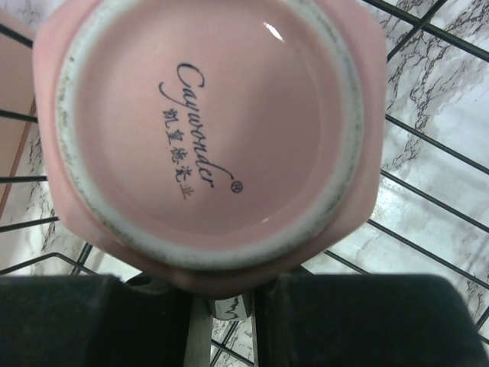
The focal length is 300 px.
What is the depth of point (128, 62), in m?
0.069
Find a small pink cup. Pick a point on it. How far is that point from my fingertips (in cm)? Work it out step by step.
Where the fingertips would meet: pixel (234, 224), depth ~ 14.9 cm
Small pink cup: pixel (211, 128), depth ~ 7.1 cm
Ahead = object depth - fingertip depth = 7.1 - 14.9 = -7.8 cm
Right of the fingertips ~ -0.2 cm
Down from the fingertips ~ -3.3 cm
Total distance = sqrt(ahead**2 + right**2 + down**2) = sqrt((-7.8)**2 + (-0.2)**2 + (-3.3)**2) = 8.5 cm
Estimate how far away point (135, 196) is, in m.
0.071
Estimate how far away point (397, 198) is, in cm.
18.2
